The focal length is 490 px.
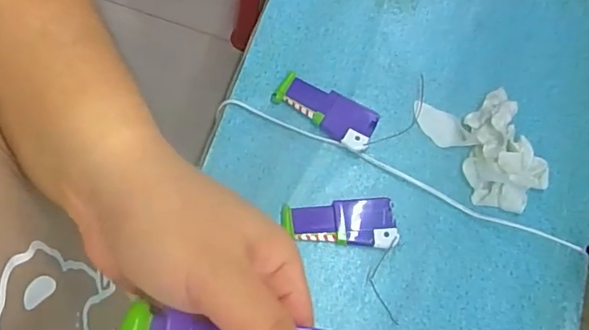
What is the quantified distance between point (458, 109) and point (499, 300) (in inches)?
8.39

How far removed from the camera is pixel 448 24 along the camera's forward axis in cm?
59.1

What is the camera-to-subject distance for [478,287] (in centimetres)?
50.8

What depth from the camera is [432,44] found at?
1.922 ft

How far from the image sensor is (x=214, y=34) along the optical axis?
4.608ft

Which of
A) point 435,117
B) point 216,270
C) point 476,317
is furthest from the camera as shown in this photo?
point 435,117

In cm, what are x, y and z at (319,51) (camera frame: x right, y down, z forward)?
(3.0, -13.5, 57.9)

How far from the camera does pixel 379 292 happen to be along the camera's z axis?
49.9 centimetres

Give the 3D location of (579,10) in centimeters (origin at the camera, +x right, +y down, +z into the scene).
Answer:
(35.8, -19.5, 61.1)

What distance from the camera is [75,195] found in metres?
0.197

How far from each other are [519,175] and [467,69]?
5.76 inches

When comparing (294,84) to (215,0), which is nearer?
(294,84)

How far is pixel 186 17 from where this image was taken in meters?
1.430

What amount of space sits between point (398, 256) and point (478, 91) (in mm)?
219

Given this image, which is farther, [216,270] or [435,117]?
[435,117]

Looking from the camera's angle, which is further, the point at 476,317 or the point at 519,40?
the point at 519,40

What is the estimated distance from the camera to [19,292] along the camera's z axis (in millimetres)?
201

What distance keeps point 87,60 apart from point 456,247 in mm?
426

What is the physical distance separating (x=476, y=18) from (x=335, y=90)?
202 mm

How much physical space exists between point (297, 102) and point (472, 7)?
0.833ft

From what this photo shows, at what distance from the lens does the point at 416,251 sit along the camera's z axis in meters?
0.516

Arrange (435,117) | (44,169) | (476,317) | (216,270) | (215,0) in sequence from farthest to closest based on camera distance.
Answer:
(215,0) > (435,117) > (476,317) > (44,169) > (216,270)

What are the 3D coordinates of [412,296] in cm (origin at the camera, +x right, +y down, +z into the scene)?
(12.1, 13.6, 50.2)
